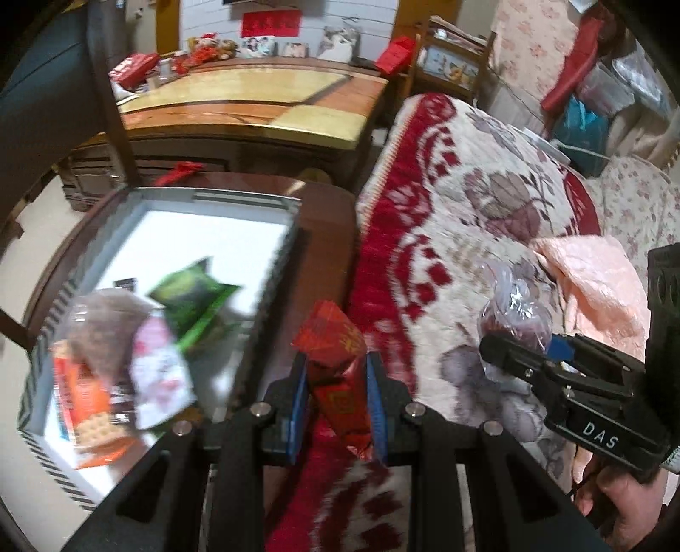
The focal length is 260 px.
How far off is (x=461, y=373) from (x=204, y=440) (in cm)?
22.1

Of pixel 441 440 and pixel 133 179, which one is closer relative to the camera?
pixel 441 440

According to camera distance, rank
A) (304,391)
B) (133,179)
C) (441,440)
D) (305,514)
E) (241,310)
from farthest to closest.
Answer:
(133,179)
(241,310)
(305,514)
(304,391)
(441,440)

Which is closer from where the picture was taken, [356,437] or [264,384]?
[356,437]

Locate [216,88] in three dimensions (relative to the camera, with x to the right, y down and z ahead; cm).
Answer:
(-38.3, -65.2, 57.5)

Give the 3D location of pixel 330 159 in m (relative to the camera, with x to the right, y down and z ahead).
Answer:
(-0.011, -0.257, 0.455)

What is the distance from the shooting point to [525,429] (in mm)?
179

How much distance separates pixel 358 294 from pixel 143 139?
70.2cm

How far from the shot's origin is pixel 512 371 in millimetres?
120

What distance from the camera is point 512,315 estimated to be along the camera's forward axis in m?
0.12

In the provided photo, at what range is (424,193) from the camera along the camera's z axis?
1.234 feet

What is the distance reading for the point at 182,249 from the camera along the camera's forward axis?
0.24 m

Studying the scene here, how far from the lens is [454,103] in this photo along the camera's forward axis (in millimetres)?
410

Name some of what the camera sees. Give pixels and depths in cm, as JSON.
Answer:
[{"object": "wooden table", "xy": [255, 106], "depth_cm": 46.2}]

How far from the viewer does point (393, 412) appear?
0.260 feet

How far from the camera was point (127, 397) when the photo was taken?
13.6 cm

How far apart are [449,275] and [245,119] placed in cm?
46.8

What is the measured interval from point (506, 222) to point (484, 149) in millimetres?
141
